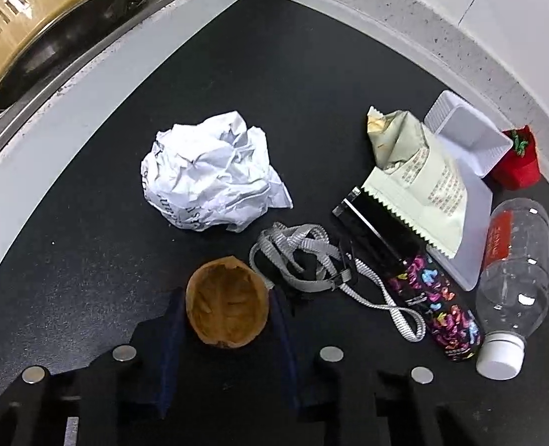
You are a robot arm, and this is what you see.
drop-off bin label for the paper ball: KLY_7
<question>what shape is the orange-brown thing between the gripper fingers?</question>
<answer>It's roughly round, with a slightly uneven top edge.</answer>
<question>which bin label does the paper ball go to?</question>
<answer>KLY_7</answer>
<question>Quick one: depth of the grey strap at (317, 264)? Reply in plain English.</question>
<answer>From the viewpoint of this photo, the grey strap at (317, 264) is 15.6 centimetres away.</answer>
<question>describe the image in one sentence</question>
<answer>A dark gripper reaches over a black surface holding a round orange-brown object, a crumpled white paper ball, a tangled grey strap, a clear bottle with a white cap and some other small items.</answer>
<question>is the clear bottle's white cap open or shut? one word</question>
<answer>Shut</answer>
